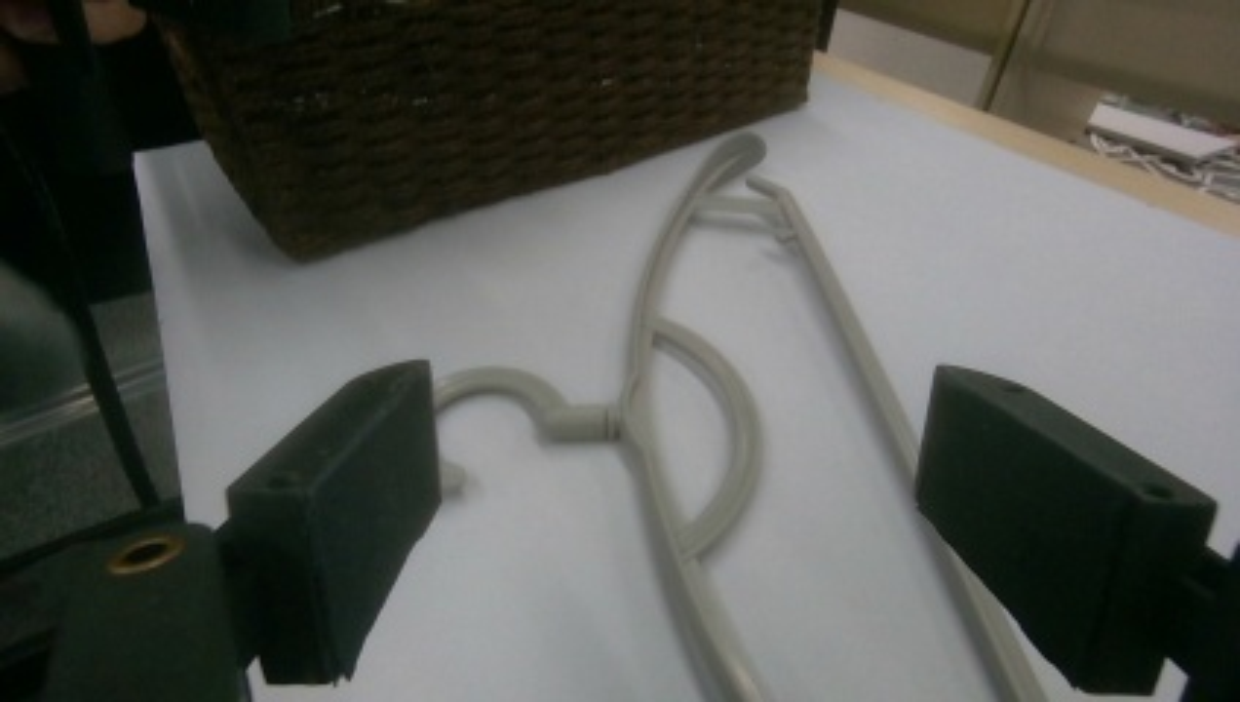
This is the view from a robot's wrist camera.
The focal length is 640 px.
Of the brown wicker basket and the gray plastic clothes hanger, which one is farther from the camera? the brown wicker basket
